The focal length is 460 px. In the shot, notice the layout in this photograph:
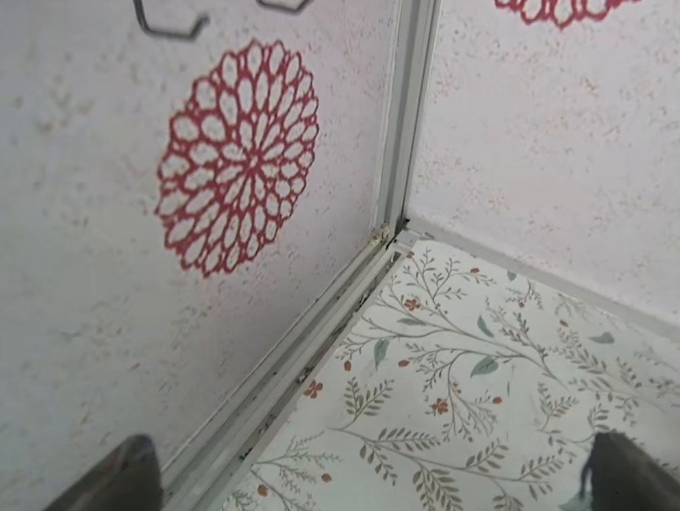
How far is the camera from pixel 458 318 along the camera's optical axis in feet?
1.52

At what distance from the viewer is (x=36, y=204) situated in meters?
0.23

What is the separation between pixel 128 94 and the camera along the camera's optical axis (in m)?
0.24

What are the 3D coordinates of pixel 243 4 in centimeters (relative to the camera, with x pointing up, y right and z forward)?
(14.6, -6.0, 27.6)

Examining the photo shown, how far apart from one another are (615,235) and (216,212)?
41.4 centimetres

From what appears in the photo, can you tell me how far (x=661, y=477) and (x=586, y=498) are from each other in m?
0.32

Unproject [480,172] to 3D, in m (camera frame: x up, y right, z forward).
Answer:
(0.094, 0.167, 0.528)

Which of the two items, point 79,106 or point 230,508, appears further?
point 230,508

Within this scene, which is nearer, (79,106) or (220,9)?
(79,106)

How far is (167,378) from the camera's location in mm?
361

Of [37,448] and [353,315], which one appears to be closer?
[37,448]

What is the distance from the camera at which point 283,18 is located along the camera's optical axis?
0.31 metres

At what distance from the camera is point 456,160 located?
536 mm

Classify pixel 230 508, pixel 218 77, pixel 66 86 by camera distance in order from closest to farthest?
pixel 66 86, pixel 218 77, pixel 230 508

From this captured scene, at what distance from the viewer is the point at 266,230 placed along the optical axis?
1.294ft

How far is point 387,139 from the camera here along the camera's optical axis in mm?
532

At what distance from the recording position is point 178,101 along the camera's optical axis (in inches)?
10.53

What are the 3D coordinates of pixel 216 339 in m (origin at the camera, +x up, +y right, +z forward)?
(-0.061, -0.098, 0.394)

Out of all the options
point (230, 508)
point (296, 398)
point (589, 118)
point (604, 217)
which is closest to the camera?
point (230, 508)

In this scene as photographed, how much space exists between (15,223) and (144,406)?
17.3 centimetres

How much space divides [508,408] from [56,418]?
0.32 m

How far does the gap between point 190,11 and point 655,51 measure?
38.5cm

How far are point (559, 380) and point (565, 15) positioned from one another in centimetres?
31.5
